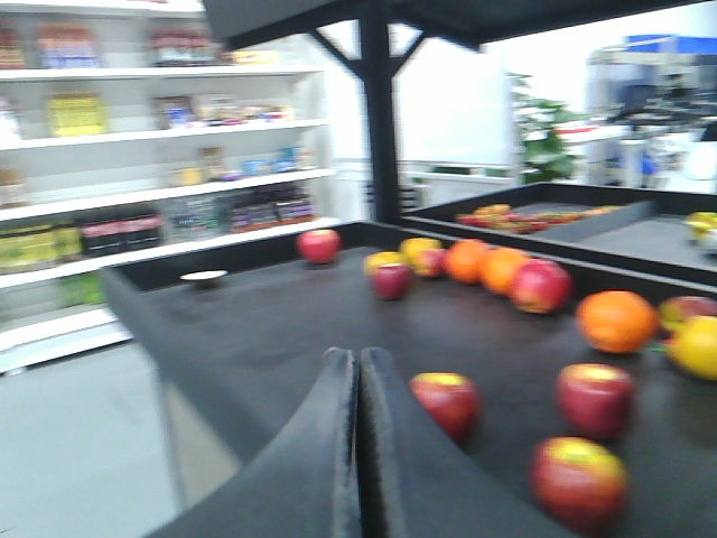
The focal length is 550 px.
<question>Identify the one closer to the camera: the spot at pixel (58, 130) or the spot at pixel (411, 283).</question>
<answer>The spot at pixel (411, 283)</answer>
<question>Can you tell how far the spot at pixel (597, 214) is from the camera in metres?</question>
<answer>1.56 metres</answer>
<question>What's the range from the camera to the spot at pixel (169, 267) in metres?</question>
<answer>1.30 metres</answer>
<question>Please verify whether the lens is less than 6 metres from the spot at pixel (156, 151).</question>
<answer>Yes</answer>
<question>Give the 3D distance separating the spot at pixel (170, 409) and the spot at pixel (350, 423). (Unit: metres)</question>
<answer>1.23 metres</answer>
